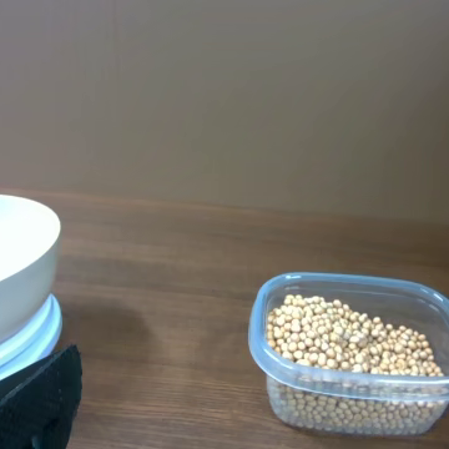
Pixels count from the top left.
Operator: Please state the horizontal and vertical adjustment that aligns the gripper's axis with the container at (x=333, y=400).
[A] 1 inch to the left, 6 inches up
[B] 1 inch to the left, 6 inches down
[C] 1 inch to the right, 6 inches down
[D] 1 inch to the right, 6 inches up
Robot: [C] 1 inch to the right, 6 inches down
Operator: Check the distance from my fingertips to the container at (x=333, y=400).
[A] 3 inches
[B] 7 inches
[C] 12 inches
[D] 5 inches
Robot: [B] 7 inches
